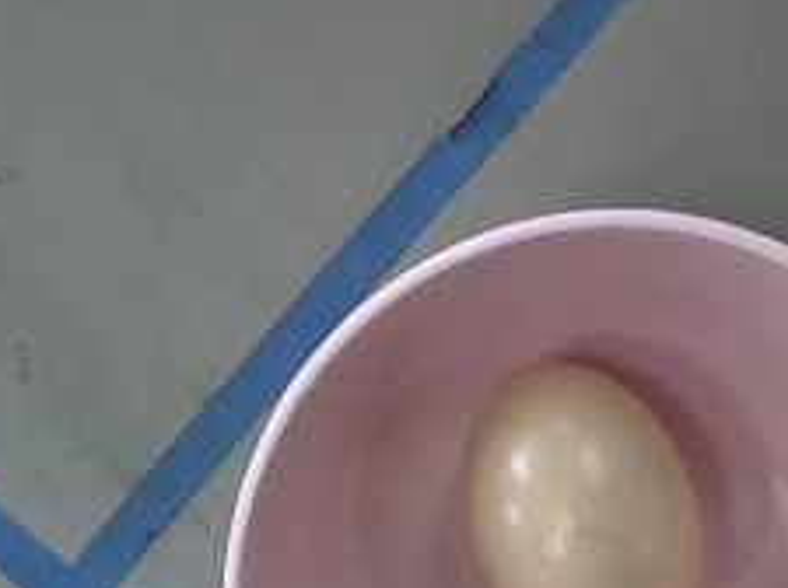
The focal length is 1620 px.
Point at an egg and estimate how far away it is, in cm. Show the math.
Location: (579, 488)
Edges: (471, 512), (698, 512)
Apparent size = 698 − 471 = 227 px
Actual size ≈ 4.4 cm
Distance = focal length × actual size ÷ apparent size = 1620 × 4.4 ÷ 227 = 31.4 cm
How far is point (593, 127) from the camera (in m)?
0.327
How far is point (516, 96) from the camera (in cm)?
32.8
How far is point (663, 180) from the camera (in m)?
0.327
